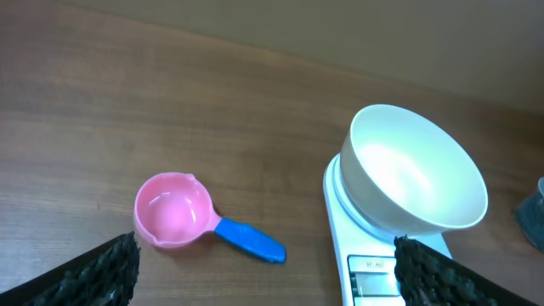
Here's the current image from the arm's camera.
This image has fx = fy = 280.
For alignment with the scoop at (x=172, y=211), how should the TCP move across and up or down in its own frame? You'd move 10.4 cm left and 10.9 cm down.
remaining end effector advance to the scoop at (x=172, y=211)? Something like 16.1 cm.
